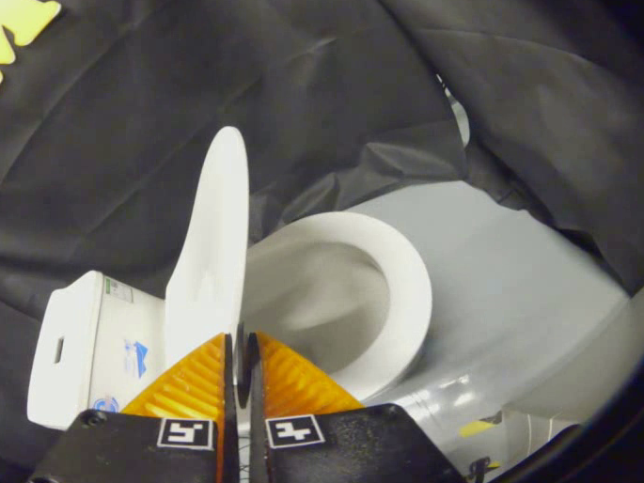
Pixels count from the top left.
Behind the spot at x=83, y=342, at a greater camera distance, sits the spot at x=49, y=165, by 15 cm.
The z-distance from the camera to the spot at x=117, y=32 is 33 cm.
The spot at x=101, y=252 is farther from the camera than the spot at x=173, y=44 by 32 cm.
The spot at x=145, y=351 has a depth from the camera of 42 cm.
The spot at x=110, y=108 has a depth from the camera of 45 cm.
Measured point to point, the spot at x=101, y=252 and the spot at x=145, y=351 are 50 cm apart.
